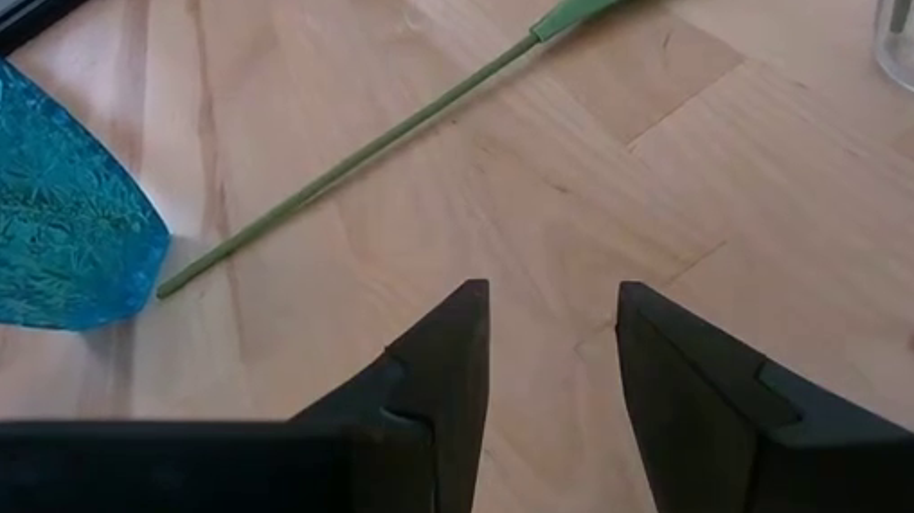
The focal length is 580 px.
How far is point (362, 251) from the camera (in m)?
0.200
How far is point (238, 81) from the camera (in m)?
0.318
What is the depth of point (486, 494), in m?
0.135
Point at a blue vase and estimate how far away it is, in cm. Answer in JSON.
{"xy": [45, 233], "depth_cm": 19.7}
